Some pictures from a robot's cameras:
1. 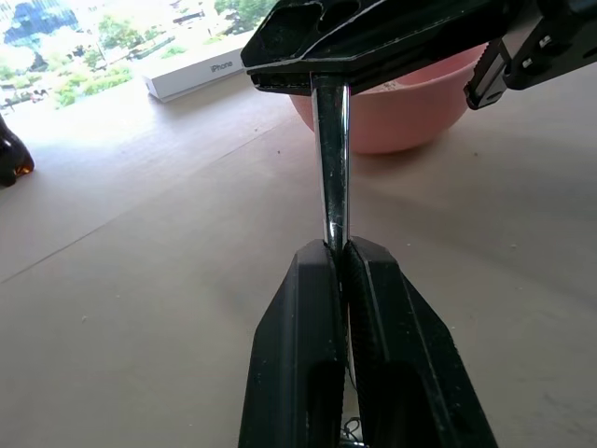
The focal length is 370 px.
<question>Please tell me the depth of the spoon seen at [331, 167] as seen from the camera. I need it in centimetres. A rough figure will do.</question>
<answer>approximately 9 cm</answer>
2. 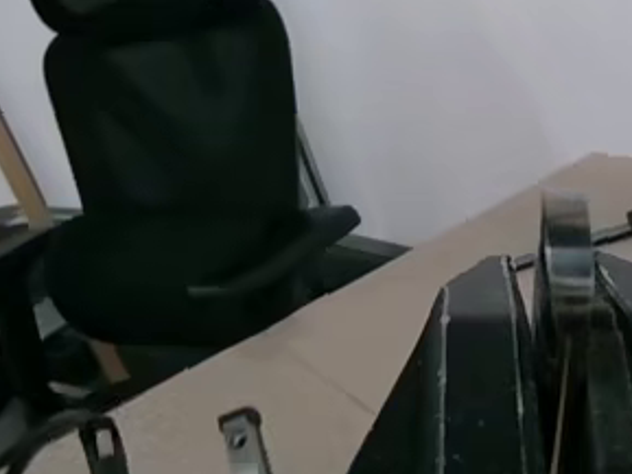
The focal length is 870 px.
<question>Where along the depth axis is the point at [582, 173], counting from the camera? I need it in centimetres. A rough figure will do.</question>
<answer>approximately 81 cm</answer>
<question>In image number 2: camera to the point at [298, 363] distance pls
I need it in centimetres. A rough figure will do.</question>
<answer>approximately 68 cm</answer>
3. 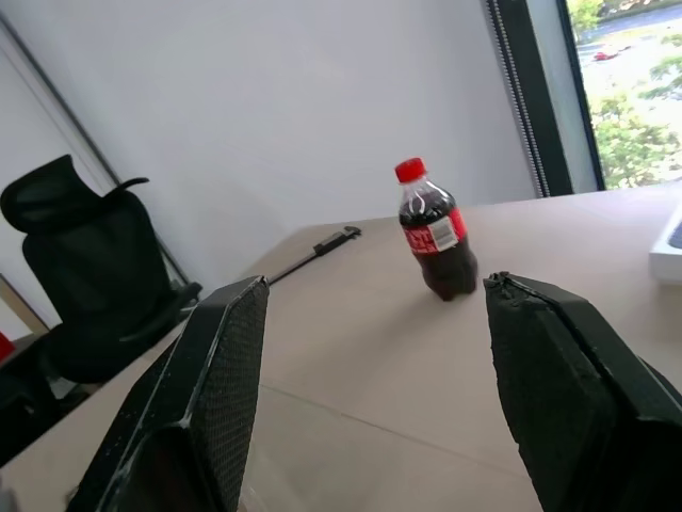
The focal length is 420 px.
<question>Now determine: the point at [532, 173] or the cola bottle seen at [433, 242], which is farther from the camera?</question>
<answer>the point at [532, 173]</answer>
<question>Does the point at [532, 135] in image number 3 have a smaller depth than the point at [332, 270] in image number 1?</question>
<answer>no</answer>
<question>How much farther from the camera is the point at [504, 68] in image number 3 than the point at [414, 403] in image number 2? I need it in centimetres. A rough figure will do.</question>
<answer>65 cm</answer>
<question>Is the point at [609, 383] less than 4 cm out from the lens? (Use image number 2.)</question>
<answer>no</answer>
